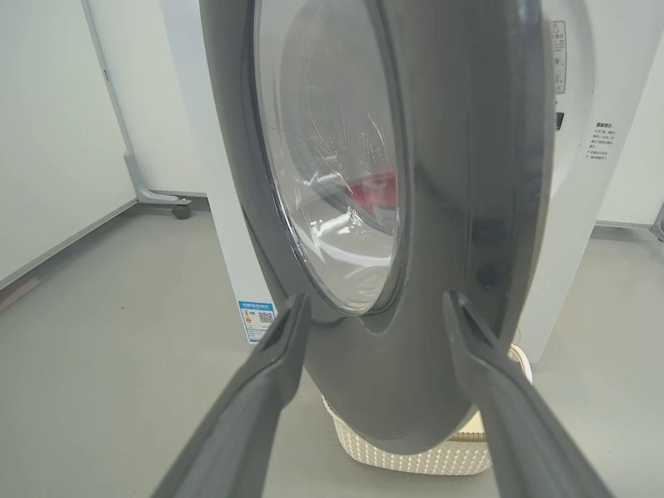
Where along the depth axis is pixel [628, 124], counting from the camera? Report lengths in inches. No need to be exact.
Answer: 15 inches
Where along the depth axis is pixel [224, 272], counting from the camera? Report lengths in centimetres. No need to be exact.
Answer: 100 centimetres
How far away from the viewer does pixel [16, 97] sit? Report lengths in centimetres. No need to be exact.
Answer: 85 centimetres
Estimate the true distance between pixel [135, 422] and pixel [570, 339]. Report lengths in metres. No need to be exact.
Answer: 0.89 metres
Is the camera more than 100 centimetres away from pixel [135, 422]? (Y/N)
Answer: N
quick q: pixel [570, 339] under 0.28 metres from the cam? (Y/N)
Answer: N
